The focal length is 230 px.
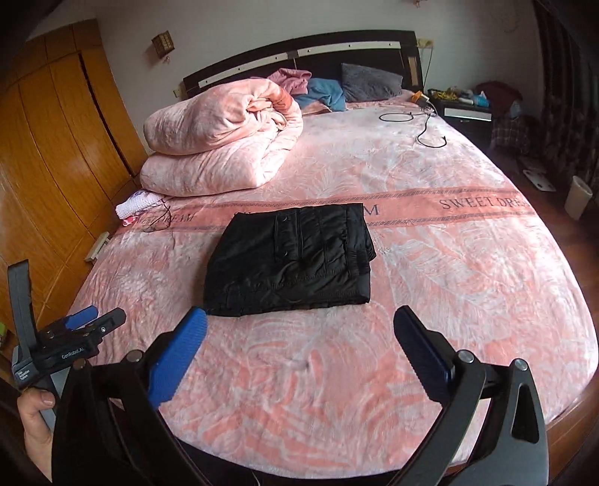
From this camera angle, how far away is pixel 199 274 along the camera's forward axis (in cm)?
52.9

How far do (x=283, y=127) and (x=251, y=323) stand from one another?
0.83m

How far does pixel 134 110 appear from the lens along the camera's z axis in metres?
1.68

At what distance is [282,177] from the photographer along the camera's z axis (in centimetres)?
77.1

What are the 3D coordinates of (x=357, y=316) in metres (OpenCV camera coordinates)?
(0.098, 0.125, 0.375)

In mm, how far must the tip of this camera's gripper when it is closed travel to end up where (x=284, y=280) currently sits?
250

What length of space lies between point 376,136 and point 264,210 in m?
0.60

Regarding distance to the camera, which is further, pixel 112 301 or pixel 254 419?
pixel 112 301

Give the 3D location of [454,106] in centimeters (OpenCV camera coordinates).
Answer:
(110.5, -99.4, 114.3)

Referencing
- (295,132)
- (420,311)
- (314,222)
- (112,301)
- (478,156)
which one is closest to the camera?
(420,311)

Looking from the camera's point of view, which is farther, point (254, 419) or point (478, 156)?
point (478, 156)

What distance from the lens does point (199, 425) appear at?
273 millimetres

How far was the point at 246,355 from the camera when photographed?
36.7cm

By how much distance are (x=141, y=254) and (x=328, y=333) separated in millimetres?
678

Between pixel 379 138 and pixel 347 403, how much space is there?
0.93 metres

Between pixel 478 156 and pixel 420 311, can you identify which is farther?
pixel 478 156

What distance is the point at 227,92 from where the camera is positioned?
0.61 metres

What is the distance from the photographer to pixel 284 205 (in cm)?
65.0

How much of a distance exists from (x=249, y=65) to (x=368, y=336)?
1.96m

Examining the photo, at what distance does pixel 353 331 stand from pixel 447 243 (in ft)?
0.94

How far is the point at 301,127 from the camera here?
3.222ft

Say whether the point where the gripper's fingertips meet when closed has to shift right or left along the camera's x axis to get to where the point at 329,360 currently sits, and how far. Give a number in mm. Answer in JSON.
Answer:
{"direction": "right", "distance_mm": 45}

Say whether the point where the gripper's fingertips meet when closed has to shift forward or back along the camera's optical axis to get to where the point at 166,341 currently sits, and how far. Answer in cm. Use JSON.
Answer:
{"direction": "back", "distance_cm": 4.6}

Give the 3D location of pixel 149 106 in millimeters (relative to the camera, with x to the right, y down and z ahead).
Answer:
(-1565, -1427, 1662)

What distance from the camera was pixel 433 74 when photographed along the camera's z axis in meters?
1.24

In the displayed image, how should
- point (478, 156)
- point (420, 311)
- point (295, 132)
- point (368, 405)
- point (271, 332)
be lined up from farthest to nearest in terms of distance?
point (295, 132), point (478, 156), point (271, 332), point (420, 311), point (368, 405)

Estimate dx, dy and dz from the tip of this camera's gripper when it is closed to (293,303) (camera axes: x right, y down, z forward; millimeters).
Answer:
(-12, 60, 237)
